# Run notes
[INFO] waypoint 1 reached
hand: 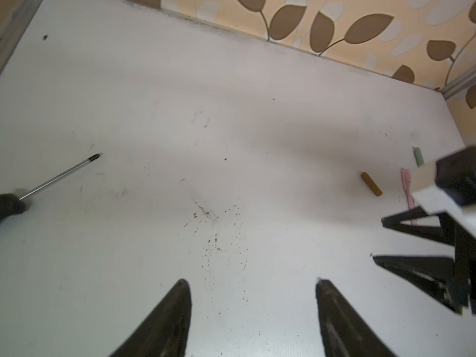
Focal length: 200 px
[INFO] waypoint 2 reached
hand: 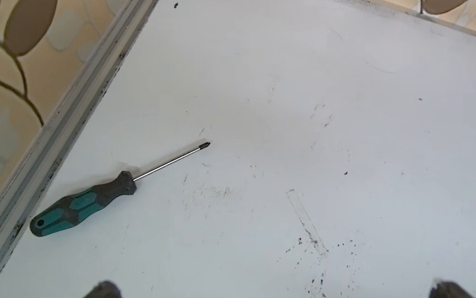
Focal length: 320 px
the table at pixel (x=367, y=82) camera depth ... 49.0 cm
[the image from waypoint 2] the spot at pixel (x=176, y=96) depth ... 46.8 cm
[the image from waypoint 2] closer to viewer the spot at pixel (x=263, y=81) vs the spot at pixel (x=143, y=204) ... The spot at pixel (x=143, y=204)
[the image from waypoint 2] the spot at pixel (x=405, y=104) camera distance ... 47.7 cm
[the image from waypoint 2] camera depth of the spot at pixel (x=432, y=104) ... 47.9 cm
